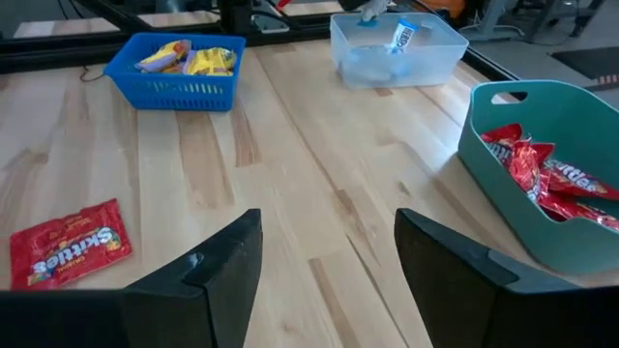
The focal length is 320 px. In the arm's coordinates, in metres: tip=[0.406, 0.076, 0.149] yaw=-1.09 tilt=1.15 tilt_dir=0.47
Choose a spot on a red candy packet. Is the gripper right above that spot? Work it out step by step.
Red candy packet: at (573, 183)
Going straight down, the gripper lands: below the image
Gap right in the image ≈ 0.262 m
Gap up in the image ≈ 0.153 m
Image right, in the arm's axes = (cos(yaw), sin(yaw)) = (cos(-1.09), sin(-1.09)) = (0.462, -0.887)
Image up, in the arm's axes = (-sin(yaw), cos(yaw)) = (0.887, 0.462)
Move = gap right × image right + gap up × image up = 0.262 × (0.462, -0.887) + 0.153 × (0.887, 0.462) = (0.257, -0.162) m
Goal = tip + move = (0.406, 0.076) + (0.257, -0.162) = (0.663, -0.086) m
Distance to move = √(0.257² + (-0.162)²) = 0.304 m
Lined up (within 0.02 m)? 0.304 ≥ 0.02, so no
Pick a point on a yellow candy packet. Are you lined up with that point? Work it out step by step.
Yellow candy packet: at (170, 53)
Going straight down, the gripper lands: below the image
Gap right in the image ≈ -0.179 m
Gap up in the image ≈ 0.314 m
Image right, in the arm's axes = (cos(yaw), sin(yaw)) = (cos(-1.09), sin(-1.09)) = (0.462, -0.887)
Image up, in the arm's axes = (-sin(yaw), cos(yaw)) = (0.887, 0.462)
Move = gap right × image right + gap up × image up = -0.179 × (0.462, -0.887) + 0.314 × (0.887, 0.462) = (0.196, 0.304) m
Goal = tip + move = (0.406, 0.076) + (0.196, 0.304) = (0.602, 0.380) m
Distance to move = √(0.196² + 0.304²) = 0.362 m
Lined up (within 0.02 m)? 0.362 ≥ 0.02, so no
